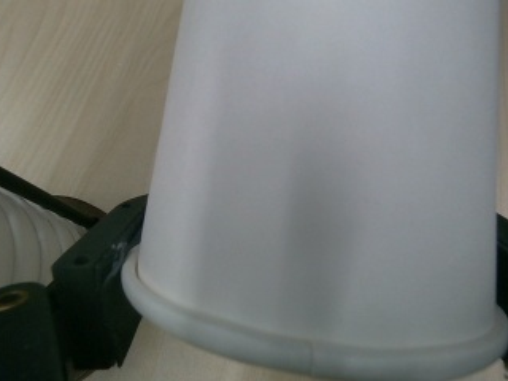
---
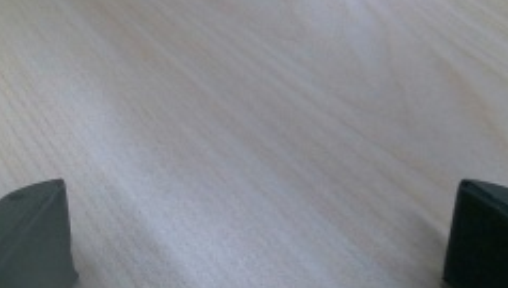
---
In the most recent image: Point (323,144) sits 12.0 cm from the camera.
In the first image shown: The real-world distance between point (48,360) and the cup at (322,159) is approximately 4.7 cm.
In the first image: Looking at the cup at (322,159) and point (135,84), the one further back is point (135,84).
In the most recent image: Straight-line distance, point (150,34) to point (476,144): 9.4 cm.
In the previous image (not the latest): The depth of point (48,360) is 4.7 cm.
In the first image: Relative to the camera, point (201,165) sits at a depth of 5.7 cm.
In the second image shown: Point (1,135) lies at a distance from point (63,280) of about 4.7 cm.
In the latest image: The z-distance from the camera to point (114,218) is 10.6 cm.
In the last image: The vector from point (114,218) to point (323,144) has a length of 5.5 cm.
